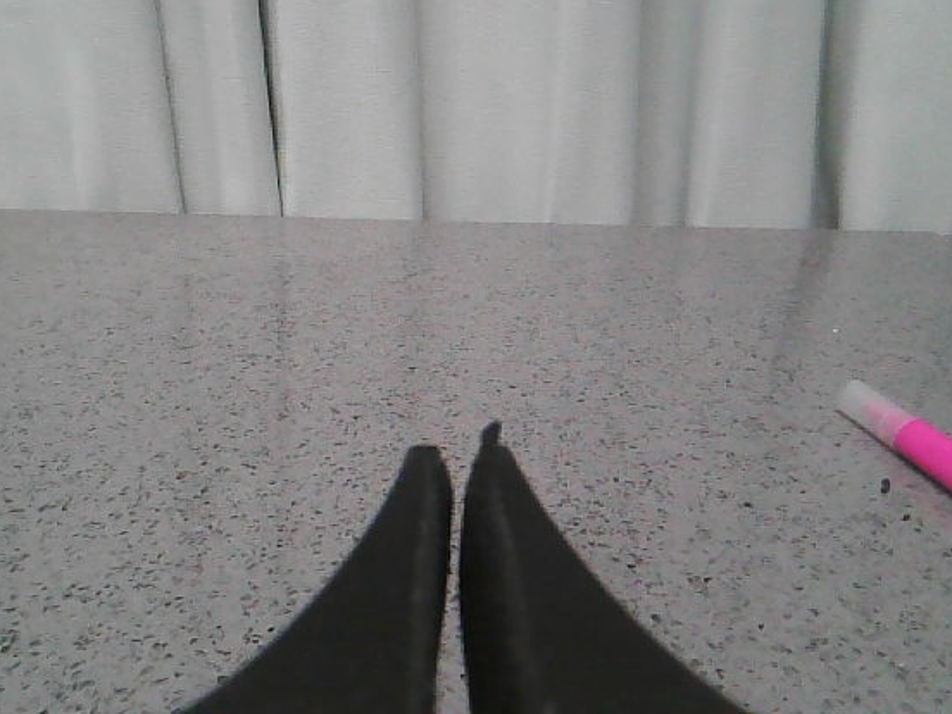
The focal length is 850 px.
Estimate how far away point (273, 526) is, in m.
0.28
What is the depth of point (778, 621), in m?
0.25
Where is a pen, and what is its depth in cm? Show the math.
Location: (930, 457)
Edges: (921, 471), (947, 435)
Span in pixels = sqrt((947 - 921)^2 + (471 - 435)^2) = 44 px
Real span: about 1.7 cm
Depth = focal length * real span / span in pixels = 850 * 1.7 / 44 = 32.8 cm
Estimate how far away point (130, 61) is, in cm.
58.9
